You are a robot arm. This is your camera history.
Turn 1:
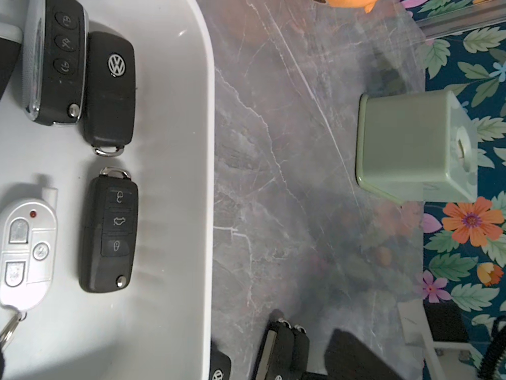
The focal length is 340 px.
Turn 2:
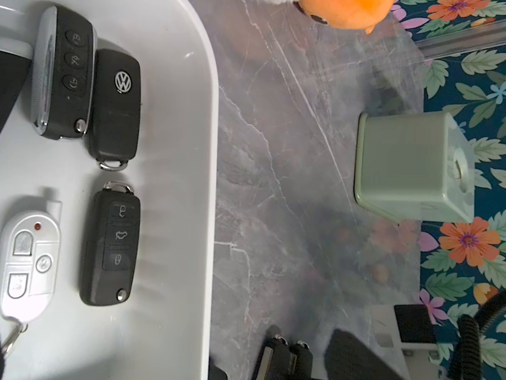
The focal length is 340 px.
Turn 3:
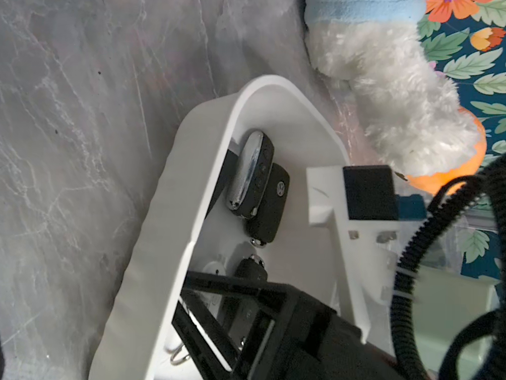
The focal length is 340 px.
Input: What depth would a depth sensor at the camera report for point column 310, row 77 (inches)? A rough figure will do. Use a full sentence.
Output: The estimated depth of point column 310, row 77 from the camera is 15 in.
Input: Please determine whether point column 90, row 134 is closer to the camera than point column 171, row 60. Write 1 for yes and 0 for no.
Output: 1
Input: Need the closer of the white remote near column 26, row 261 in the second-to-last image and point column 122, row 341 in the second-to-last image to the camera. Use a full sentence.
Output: In the comparison between the white remote near column 26, row 261 in the second-to-last image and point column 122, row 341 in the second-to-last image, the closer to the camera is the white remote near column 26, row 261 in the second-to-last image.
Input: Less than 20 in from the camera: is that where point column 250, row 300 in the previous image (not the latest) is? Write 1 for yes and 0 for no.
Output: 1
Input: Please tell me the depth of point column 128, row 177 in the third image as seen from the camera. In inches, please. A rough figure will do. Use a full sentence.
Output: Relative to the camera, point column 128, row 177 in the third image sits at a depth of 8 in.
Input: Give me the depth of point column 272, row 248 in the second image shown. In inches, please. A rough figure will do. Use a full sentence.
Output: The camera's distance to point column 272, row 248 in the second image shown comes out to 14 in.
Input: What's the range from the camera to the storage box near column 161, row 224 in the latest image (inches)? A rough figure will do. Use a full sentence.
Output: The z-distance from the camera to the storage box near column 161, row 224 in the latest image is 8 in.
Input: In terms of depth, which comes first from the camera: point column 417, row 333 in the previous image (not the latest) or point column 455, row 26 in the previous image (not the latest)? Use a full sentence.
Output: Looking at point column 417, row 333 in the previous image (not the latest) and point column 455, row 26 in the previous image (not the latest), what sits nearer the lens is point column 417, row 333 in the previous image (not the latest).
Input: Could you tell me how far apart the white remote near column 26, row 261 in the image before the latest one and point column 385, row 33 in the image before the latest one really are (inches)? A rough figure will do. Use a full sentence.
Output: The segment joining the white remote near column 26, row 261 in the image before the latest one and point column 385, row 33 in the image before the latest one has a length of 26 in.
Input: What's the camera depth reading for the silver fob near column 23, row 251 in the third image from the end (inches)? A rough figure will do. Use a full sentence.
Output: In camera coordinates, the silver fob near column 23, row 251 in the third image from the end has a depth of 6 in.
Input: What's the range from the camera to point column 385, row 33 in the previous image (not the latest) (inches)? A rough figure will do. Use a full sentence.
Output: Point column 385, row 33 in the previous image (not the latest) appears at a camera distance of 25 in.
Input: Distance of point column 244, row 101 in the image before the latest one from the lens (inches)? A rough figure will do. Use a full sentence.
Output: The distance between the lens and point column 244, row 101 in the image before the latest one is 13 in.
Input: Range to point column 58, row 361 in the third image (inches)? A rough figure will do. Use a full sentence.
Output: Looking through the camera, point column 58, row 361 in the third image is about 7 in away.
